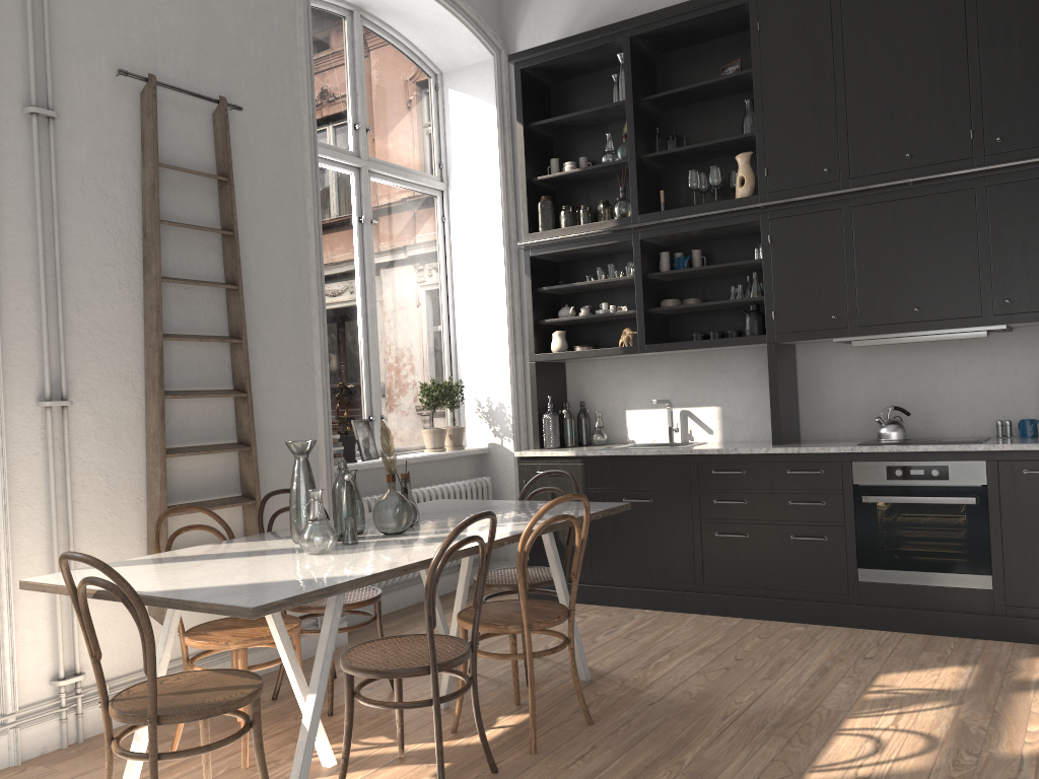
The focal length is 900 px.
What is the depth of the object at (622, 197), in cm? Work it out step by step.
Opposite edges: (622, 165), (628, 217)
Physical size ~ 33.0 cm
Apparent size = sqrt((628 - 622)**2 + (217 - 165)**2) = 52 px
Depth = focal length * physical size / apparent size = 900 * 33.0 / 52 = 571.2 cm
